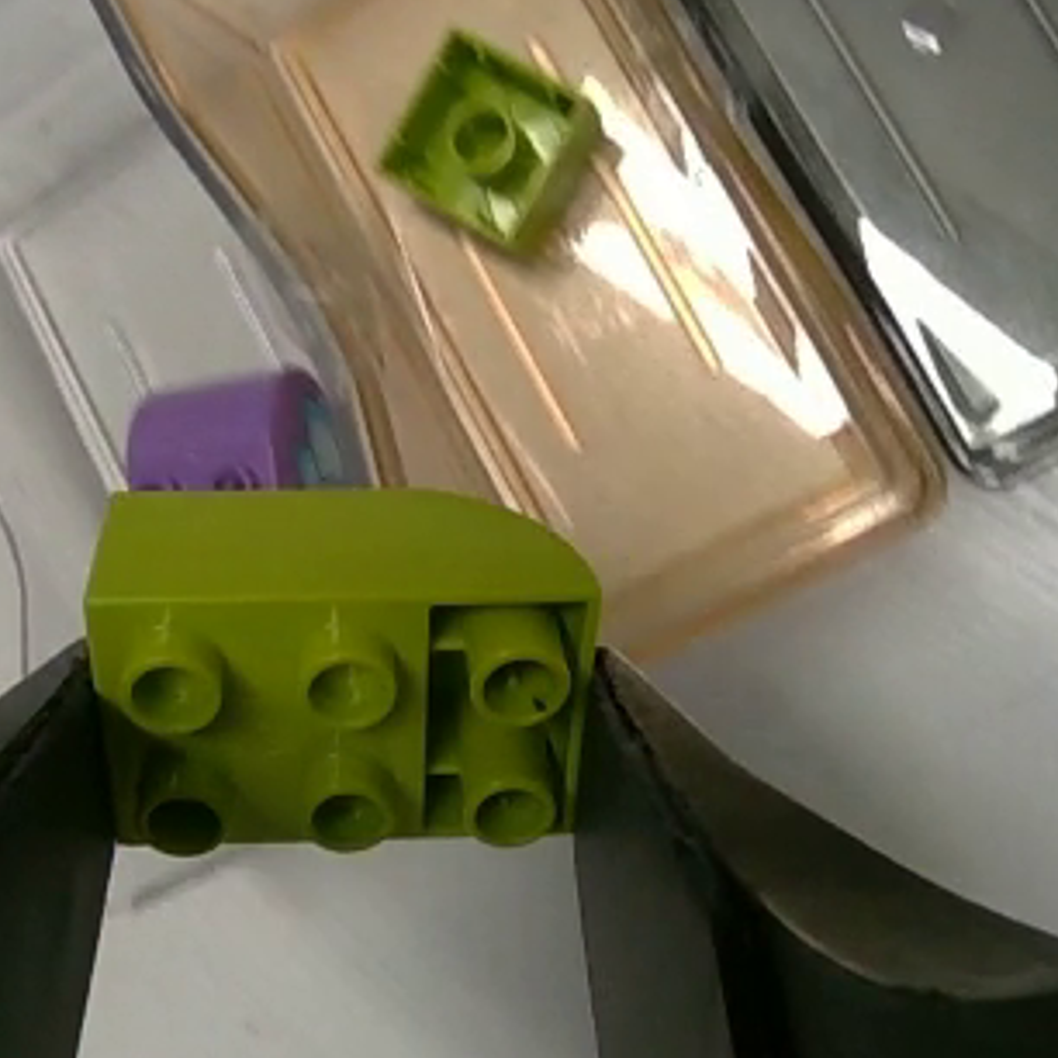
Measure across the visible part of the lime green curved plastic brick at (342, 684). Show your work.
Actual size ≈ 3.6 cm
Opposite edges: (342, 492), (342, 848)
Size in the image = 848 - 492 = 356 px
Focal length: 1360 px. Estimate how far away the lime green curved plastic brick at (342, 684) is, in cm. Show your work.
Distance from the camera = focal length · actual size / size in the image = 1360 · 3.6 / 356 = 13.8 cm
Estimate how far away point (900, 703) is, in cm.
26.2
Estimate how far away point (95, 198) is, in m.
0.314
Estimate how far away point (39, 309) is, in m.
0.320
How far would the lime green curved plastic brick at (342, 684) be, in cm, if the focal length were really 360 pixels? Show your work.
Distance from the camera = focal length · actual size / size in the image = 360 · 3.6 / 356 = 3.6 cm
